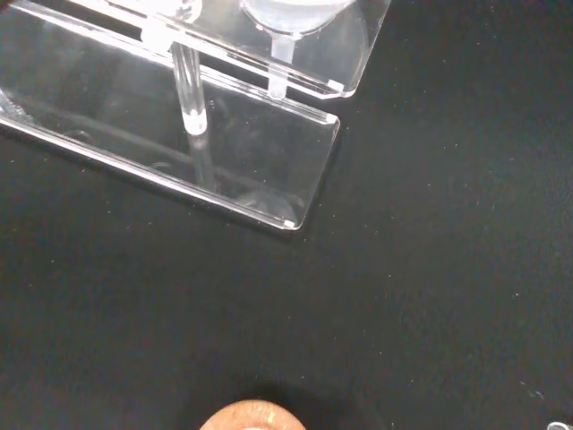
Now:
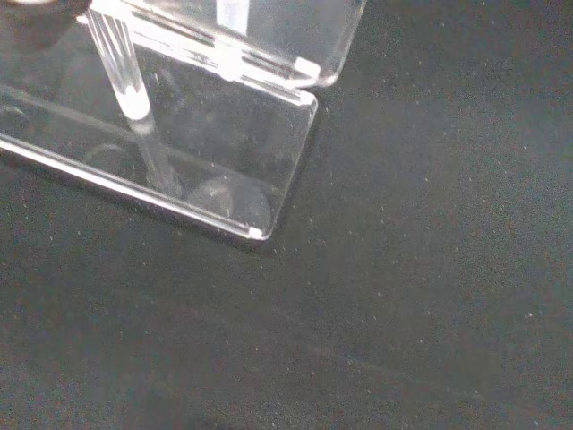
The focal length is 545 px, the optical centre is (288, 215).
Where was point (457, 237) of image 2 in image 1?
[455, 232]
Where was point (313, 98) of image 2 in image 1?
[336, 119]
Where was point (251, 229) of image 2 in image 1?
[285, 222]
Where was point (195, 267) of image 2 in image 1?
[240, 252]
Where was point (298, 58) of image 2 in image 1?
[329, 80]
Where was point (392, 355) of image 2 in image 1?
[401, 326]
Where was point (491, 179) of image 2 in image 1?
[484, 185]
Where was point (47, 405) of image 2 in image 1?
[123, 358]
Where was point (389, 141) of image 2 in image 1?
[399, 153]
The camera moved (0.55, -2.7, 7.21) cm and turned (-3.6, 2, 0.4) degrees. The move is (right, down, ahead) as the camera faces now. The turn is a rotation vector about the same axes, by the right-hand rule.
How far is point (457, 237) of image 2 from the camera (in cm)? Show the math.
In image 1: (455, 232)
Lens distortion: small
Without the rotation = (455, 232) rotated by (3.6, -2, -0.4) degrees = (434, 197)
Shift in y = 197 - 237 = -40 px
Pixels from centre = 197 - 215 = -18 px
Depth = (focal length * move down - pixels from centre * move ahead) / shift = (545 * (-2.7) - (-18) * 7.21) / (-40) = (-1471.5 - (-129.78)) / (-40) = -1341.72 / (-40) = 33.5 cm
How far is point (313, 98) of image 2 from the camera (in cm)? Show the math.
In image 1: (336, 119)
Lens distortion: small
Without the rotation = (336, 119) rotated by (3.6, -2, -0.4) degrees = (317, 83)
Shift in y = 83 - 98 = -15 px
Pixels from centre = 83 - 215 = -132 px
Depth = (focal length * move down - pixels from centre * move ahead) / shift = (545 * (-2.7) - (-132) * 7.21) / (-15) = (-1471.5 - (-951.72)) / (-15) = -519.78 / (-15) = 34.7 cm
